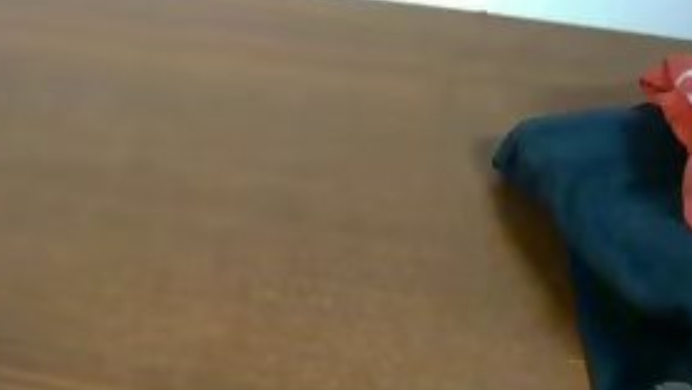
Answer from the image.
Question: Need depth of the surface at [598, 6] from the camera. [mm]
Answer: about 614 millimetres

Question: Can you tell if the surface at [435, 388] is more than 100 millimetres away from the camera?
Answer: yes

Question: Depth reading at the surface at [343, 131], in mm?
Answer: about 461 millimetres

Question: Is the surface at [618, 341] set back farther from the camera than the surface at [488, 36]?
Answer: no

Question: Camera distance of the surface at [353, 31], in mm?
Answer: about 563 millimetres

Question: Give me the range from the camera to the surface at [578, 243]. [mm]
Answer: about 363 millimetres

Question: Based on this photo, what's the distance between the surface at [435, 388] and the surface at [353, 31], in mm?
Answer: about 307 millimetres

